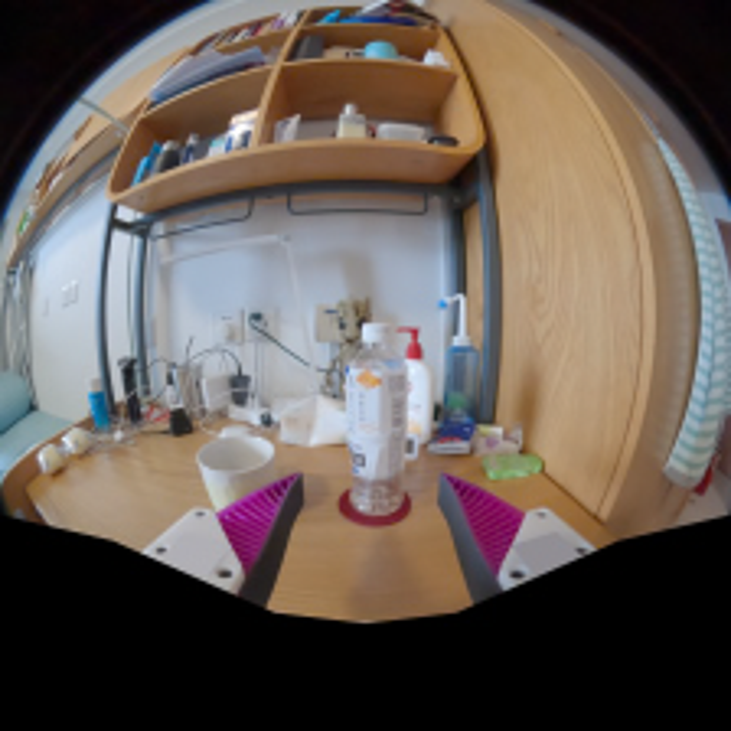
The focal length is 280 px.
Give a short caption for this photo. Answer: Gripper at a cluttered desk
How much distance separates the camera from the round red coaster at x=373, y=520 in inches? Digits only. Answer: 10.9
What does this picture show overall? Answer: A fisheye view from a gripper with magenta-ridged fingers facing a cluttered wooden desk beneath a shelf unit.
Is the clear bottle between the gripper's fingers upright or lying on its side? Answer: Upright
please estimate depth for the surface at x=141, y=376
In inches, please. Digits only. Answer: 24.5
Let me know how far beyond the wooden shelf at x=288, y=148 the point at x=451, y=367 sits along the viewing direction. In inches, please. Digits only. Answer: 8.3
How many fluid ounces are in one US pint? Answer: 16 fluid ounces
